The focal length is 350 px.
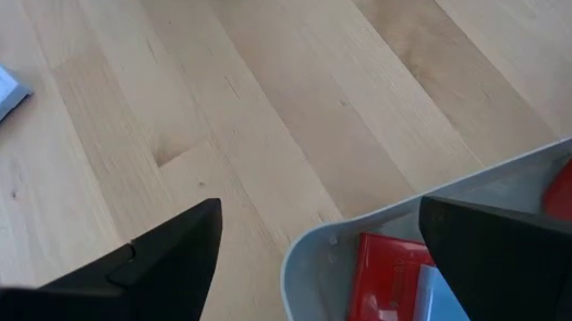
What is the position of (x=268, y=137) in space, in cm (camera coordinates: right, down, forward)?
(-1.2, -1.6, 25.1)

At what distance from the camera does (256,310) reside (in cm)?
22.7

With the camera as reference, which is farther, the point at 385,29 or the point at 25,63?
the point at 25,63

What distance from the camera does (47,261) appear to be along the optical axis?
0.259 m

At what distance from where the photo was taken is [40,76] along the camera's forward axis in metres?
0.298

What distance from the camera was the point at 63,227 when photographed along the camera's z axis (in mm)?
263

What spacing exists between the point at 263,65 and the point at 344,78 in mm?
62

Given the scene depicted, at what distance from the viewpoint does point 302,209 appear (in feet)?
0.775

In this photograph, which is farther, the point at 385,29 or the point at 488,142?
the point at 385,29

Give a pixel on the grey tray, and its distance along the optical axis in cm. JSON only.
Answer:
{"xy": [402, 226], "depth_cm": 21.9}

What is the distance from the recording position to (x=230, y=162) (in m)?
0.252

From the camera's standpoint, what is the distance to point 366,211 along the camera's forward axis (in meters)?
0.229

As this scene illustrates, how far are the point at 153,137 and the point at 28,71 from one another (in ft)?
0.452

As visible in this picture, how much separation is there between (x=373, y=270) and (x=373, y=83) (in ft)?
0.422

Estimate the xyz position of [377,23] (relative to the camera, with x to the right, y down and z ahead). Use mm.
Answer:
(67, -101, 256)

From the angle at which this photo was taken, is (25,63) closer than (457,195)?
No

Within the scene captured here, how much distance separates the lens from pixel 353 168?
0.236 metres

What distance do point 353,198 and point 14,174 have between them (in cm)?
26.3
